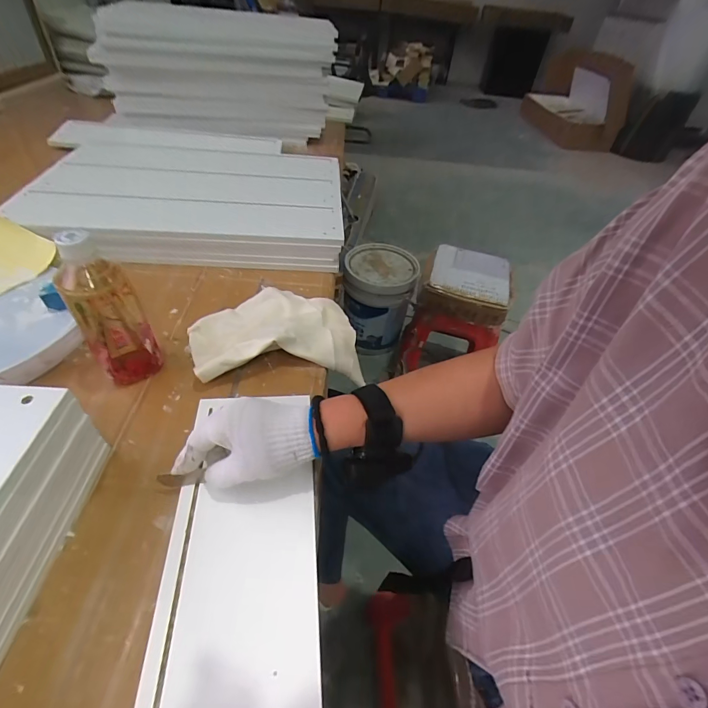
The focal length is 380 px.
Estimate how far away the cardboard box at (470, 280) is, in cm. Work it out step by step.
Endpoints: (423, 274), (511, 297)
Physical size ≈ 31.5 cm
Size in the image = sqrt((511 - 423)^2 + (297 - 274)^2) = 91 px
Depth = focal length * physical size / size in the image = 380 * 31.5 / 91 = 131.5 cm
